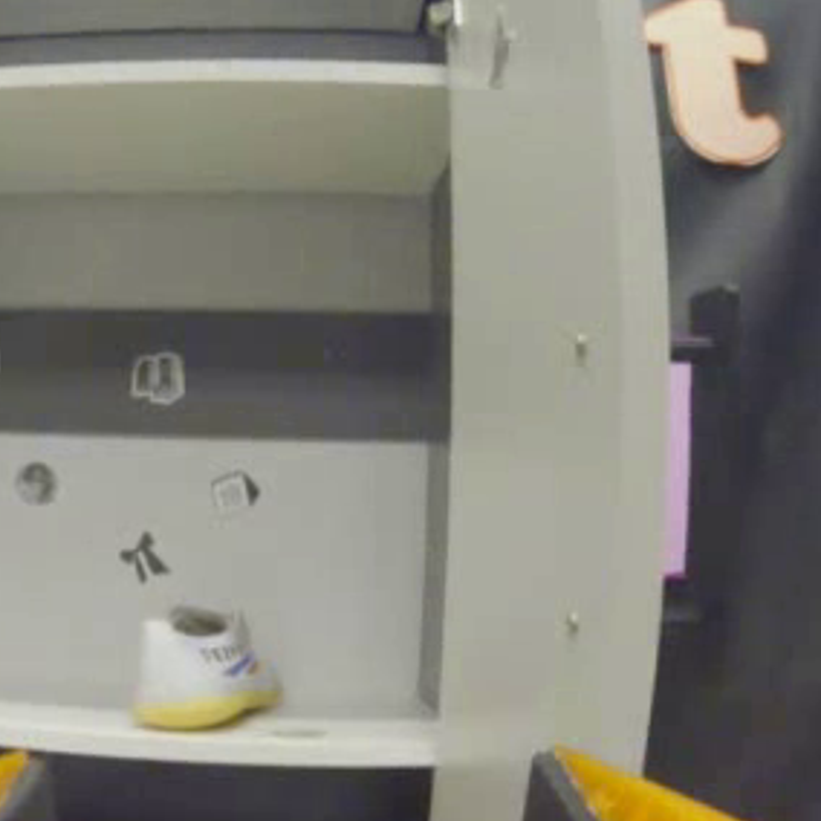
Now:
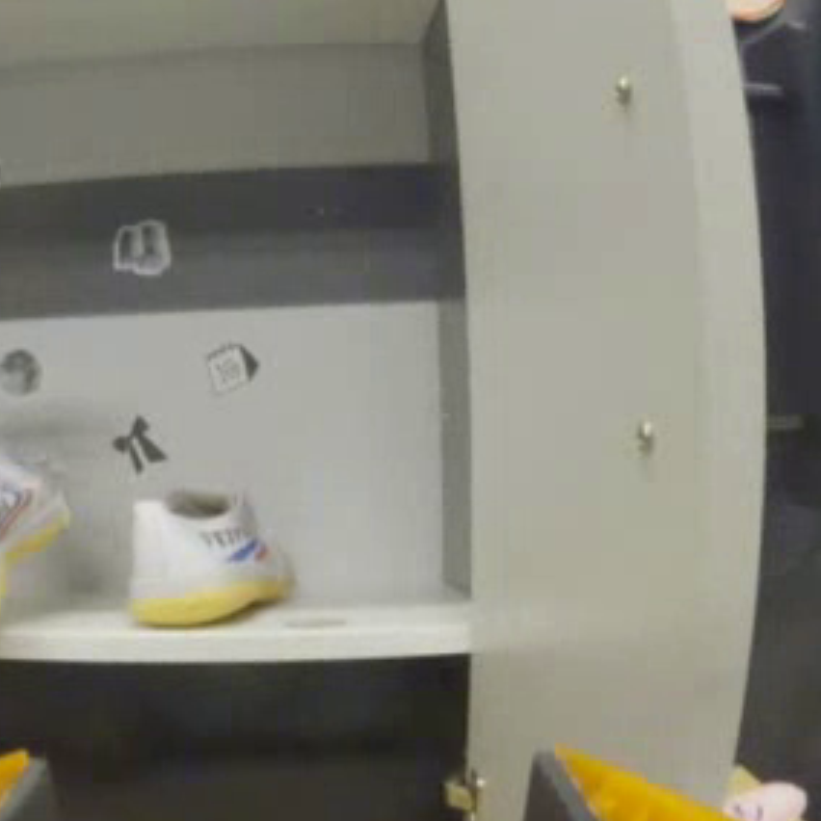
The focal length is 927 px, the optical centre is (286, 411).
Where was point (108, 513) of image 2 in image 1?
[117, 625]
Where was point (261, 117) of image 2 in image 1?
[277, 257]
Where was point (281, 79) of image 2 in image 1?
[298, 222]
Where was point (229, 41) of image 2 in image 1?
[253, 184]
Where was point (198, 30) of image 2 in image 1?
[224, 174]
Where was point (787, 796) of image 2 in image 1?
out of view
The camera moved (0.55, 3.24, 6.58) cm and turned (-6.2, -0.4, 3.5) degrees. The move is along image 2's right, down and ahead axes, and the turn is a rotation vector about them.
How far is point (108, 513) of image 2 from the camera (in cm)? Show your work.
In image 1: (117, 625)
Lens distortion: too large to triangulate
Estimated depth ≈ 74.2 cm
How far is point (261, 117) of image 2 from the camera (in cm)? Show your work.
In image 1: (277, 257)
Lens distortion: too large to triangulate
Estimated depth ≈ 72.1 cm
